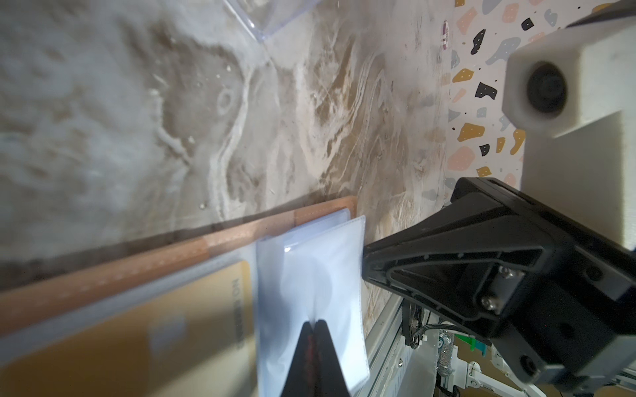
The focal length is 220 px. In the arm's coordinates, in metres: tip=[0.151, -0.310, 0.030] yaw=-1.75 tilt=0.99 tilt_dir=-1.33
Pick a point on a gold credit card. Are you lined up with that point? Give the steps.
Gold credit card: at (171, 320)
Where the gripper would land if it went straight down: (276, 320)
Gap right in the picture ≈ -0.045 m
Gap up in the picture ≈ 0.025 m
Picture right, in the arm's axes = (cos(yaw), sin(yaw)) = (cos(-1.75), sin(-1.75)) = (-0.178, -0.984)
Picture up, in the arm's axes = (-sin(yaw), cos(yaw)) = (0.984, -0.178)
Move = gap right * picture right + gap up * picture up = -0.045 * (-0.178, -0.984) + 0.025 * (0.984, -0.178) = (0.033, 0.040) m
New position = tip + move = (0.151, -0.310) + (0.033, 0.040) = (0.184, -0.270) m
Length of the move = sqrt(0.033^2 + 0.040^2) = 0.052 m
Lined up (within 0.02 m)? 0.052 >= 0.02, so no
